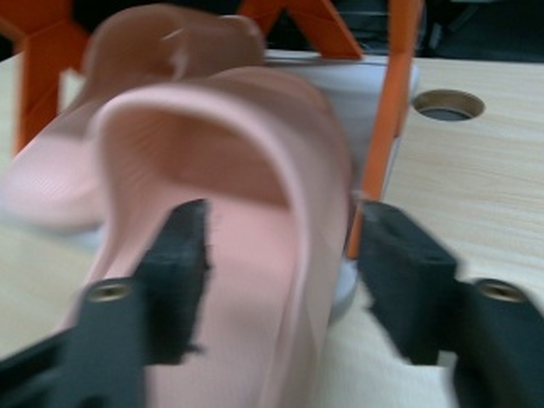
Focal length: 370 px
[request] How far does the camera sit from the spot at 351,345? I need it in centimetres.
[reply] 15.4 cm.
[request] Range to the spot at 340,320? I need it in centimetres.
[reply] 16.2 cm from the camera.
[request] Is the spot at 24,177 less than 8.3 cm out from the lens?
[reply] no
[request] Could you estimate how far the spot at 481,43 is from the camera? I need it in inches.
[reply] It's roughly 33.0 in from the lens.
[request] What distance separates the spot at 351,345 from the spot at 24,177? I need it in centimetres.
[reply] They're about 18.7 cm apart.
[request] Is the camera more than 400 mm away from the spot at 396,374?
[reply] no
